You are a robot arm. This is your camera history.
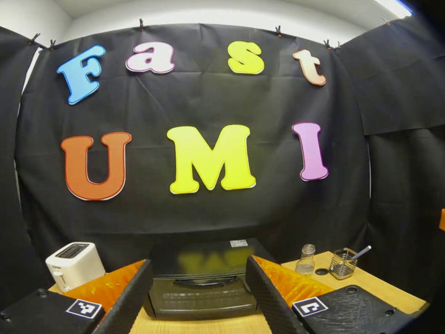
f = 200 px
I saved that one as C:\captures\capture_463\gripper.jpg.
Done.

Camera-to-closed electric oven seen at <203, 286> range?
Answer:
32.1 cm
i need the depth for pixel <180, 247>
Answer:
50.0 cm
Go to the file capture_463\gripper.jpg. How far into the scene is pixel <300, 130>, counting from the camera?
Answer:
81.8 cm
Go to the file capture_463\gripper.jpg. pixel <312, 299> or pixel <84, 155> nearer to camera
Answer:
Pixel <312, 299>
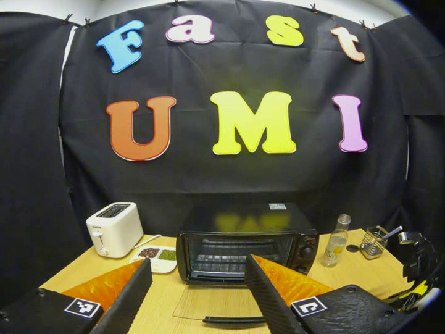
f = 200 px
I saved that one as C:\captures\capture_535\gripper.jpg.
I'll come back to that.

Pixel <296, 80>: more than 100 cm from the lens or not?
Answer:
No
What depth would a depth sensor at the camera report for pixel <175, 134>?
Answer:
75.3 cm
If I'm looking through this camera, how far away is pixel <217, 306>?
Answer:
34.8 cm
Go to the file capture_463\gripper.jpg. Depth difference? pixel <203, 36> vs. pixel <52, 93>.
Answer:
19.6 cm
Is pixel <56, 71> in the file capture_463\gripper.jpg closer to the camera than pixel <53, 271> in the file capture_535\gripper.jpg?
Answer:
No
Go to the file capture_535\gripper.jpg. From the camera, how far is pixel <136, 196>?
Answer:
74.6 cm
